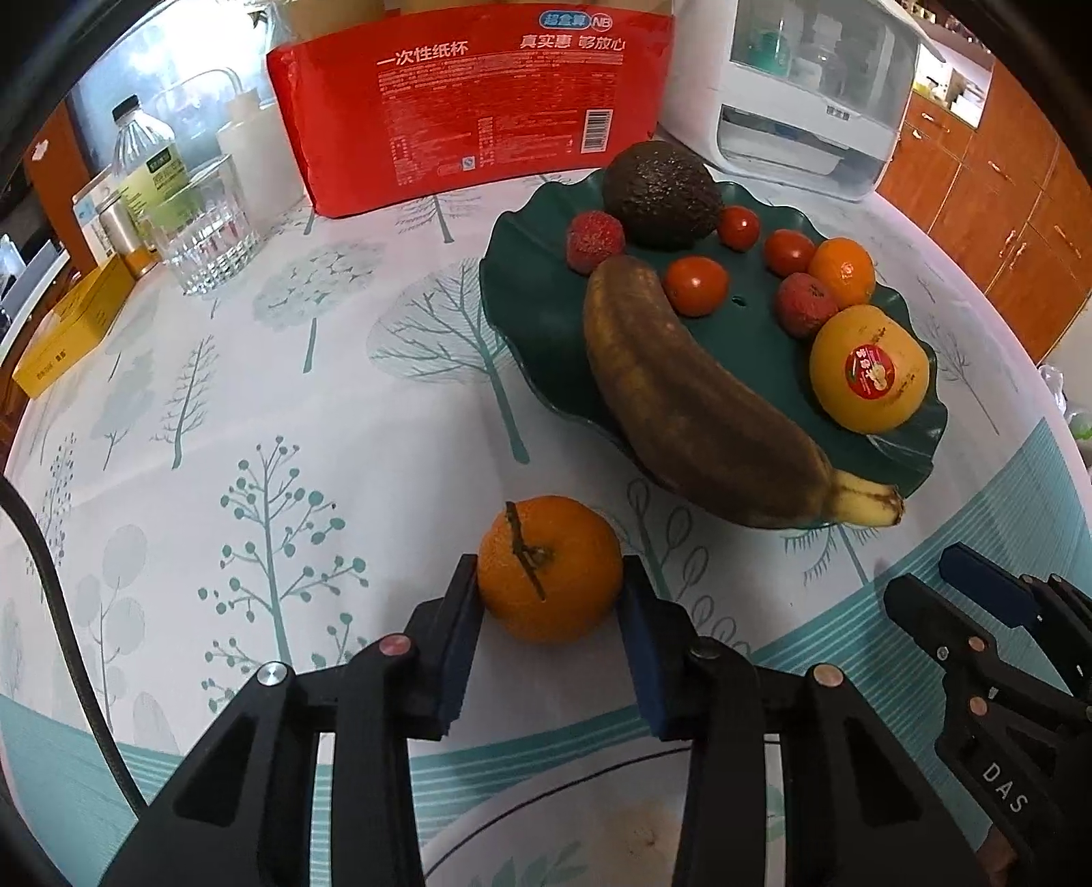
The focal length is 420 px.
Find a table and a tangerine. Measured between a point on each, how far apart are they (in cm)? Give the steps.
Table: pixel (287, 383), depth ≈ 16.8 cm
Tangerine: pixel (550, 568), depth ≈ 9.6 cm
Offset in the image plane ≈ 13.6 cm
Depth offset = 16.8 − 9.6 = 7.2 cm
Distance = √(offset in the image plane² + depth offset²) = √(13.6² + 7.2²) = 15.4 cm
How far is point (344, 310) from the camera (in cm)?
19.2
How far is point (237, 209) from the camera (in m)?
0.209
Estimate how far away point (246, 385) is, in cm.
16.9
